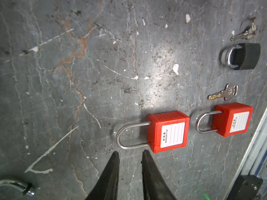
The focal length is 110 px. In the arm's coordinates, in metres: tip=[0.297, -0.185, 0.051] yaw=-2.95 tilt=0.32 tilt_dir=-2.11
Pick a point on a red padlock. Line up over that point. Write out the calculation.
Red padlock: at (168, 132)
Going straight down, the gripper lands at: (122, 133)
Gap right in the picture ≈ 0.050 m
Gap up in the picture ≈ 0.002 m
Picture right, in the arm's axes = (cos(yaw), sin(yaw)) = (cos(-2.95), sin(-2.95)) = (-0.982, -0.190)
Picture up, in the arm's axes = (-sin(yaw), cos(yaw)) = (0.190, -0.982)
Move = gap right * picture right + gap up * picture up = 0.050 * (-0.982, -0.190) + 0.002 * (0.190, -0.982) = (-0.049, -0.011) m
New position = tip + move = (0.297, -0.185) + (-0.049, -0.011) = (0.248, -0.196) m
Length of the move = sqrt((-0.049)^2 + (-0.011)^2) = 0.050 m
Lined up before moving (within 0.02 m)? 0.050 >= 0.02, so no
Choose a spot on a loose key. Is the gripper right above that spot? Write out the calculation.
Loose key: at (224, 94)
Going straight down, the gripper lands at: (122, 133)
Gap right in the picture ≈ 0.149 m
Gap up in the picture ≈ 0.035 m
Picture right, in the arm's axes = (cos(yaw), sin(yaw)) = (cos(-2.95), sin(-2.95)) = (-0.982, -0.190)
Picture up, in the arm's axes = (-sin(yaw), cos(yaw)) = (0.190, -0.982)
Move = gap right * picture right + gap up * picture up = 0.149 * (-0.982, -0.190) + 0.035 * (0.190, -0.982) = (-0.140, -0.063) m
New position = tip + move = (0.297, -0.185) + (-0.140, -0.063) = (0.157, -0.248) m
Length of the move = sqrt((-0.140)^2 + (-0.063)^2) = 0.154 m
Lined up (within 0.02 m)? 0.154 >= 0.02, so no
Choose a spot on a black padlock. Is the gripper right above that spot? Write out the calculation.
Black padlock: at (243, 56)
Going straight down, the gripper lands at: (122, 133)
Gap right in the picture ≈ 0.157 m
Gap up in the picture ≈ 0.083 m
Picture right, in the arm's axes = (cos(yaw), sin(yaw)) = (cos(-2.95), sin(-2.95)) = (-0.982, -0.190)
Picture up, in the arm's axes = (-sin(yaw), cos(yaw)) = (0.190, -0.982)
Move = gap right * picture right + gap up * picture up = 0.157 * (-0.982, -0.190) + 0.083 * (0.190, -0.982) = (-0.138, -0.111) m
New position = tip + move = (0.297, -0.185) + (-0.138, -0.111) = (0.159, -0.296) m
Length of the move = sqrt((-0.138)^2 + (-0.111)^2) = 0.177 m
Lined up (within 0.02 m)? 0.177 >= 0.02, so no
